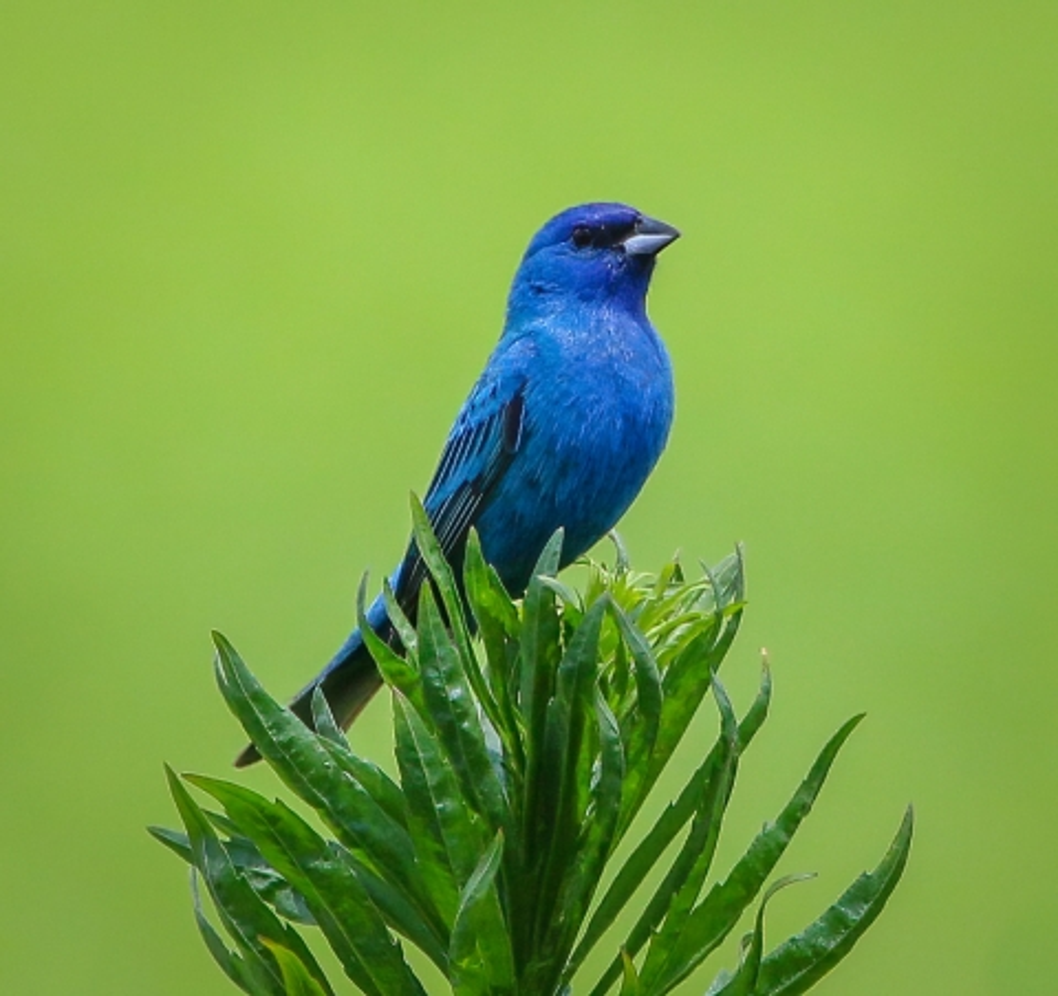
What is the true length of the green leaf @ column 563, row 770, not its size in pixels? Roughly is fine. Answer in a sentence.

Physically, the green leaf @ column 563, row 770 is about 7 cm in length.

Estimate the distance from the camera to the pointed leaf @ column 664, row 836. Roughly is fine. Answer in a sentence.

The z-distance from the camera to the pointed leaf @ column 664, row 836 is 41 cm.

